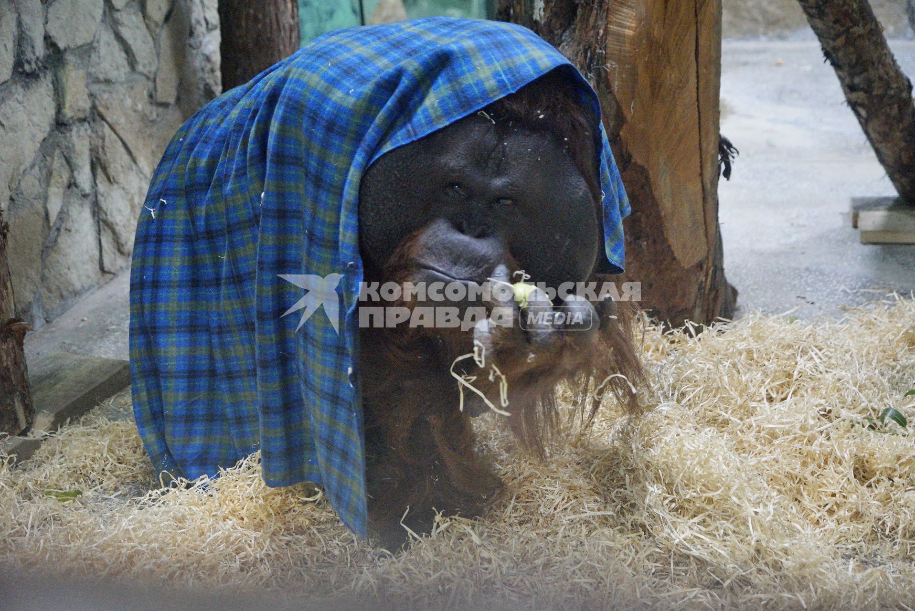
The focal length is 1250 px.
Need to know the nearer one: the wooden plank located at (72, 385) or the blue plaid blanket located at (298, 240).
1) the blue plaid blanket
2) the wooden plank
1) the blue plaid blanket

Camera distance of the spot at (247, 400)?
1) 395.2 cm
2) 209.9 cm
2) 209.9 cm

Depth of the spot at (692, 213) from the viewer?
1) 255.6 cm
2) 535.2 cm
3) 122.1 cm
1) 255.6 cm

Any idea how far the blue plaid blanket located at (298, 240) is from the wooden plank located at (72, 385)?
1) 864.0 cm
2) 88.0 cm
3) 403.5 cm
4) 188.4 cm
2) 88.0 cm

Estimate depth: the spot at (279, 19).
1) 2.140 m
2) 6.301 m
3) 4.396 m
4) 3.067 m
4) 3.067 m

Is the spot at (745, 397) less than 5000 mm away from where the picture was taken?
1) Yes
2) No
1) Yes

